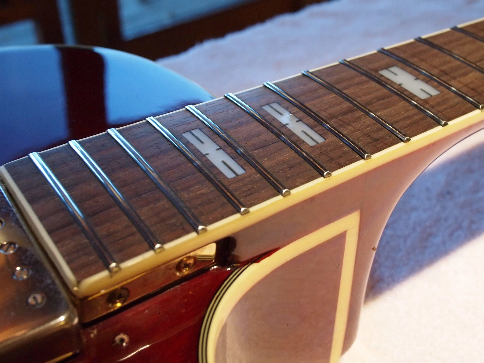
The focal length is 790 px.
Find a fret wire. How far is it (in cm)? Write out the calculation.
Position in the image: (76, 214)
Endpoints: (32, 152), (116, 271)
Apparent size = √((116 − 32)² + (271 − 152)²) = 146 px
Physical size ≈ 3.4 cm
Distance = focal length × physical size / apparent size = 790 × 3.4 / 146 = 18.4 cm
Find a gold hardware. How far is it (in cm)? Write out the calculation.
Position in the image: (146, 283)
Endpoints: (79, 314), (215, 251)
Apparent size = √((215 − 79)² + (314 − 251)²) = 150 px
Physical size ≈ 3.5 cm
Distance = focal length × physical size / apparent size = 790 × 3.5 / 150 = 18.4 cm
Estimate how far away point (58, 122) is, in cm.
23.6
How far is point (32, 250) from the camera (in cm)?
18.0
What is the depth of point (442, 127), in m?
0.219
